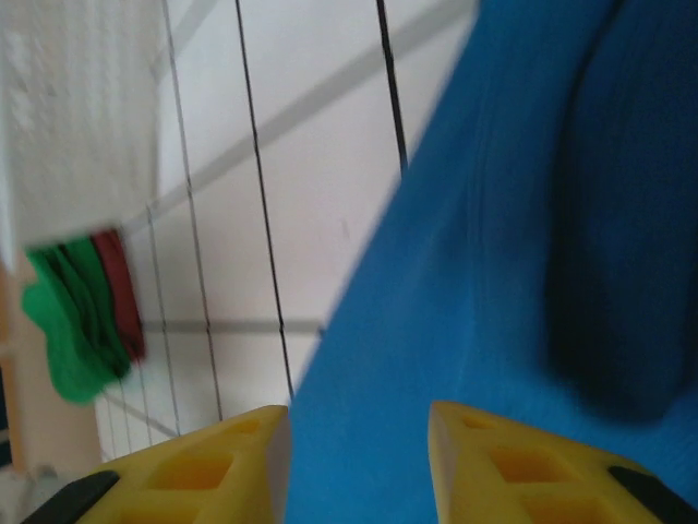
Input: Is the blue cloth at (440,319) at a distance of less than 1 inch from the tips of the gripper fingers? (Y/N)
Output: N
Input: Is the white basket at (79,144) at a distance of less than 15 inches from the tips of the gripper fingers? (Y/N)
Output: Y
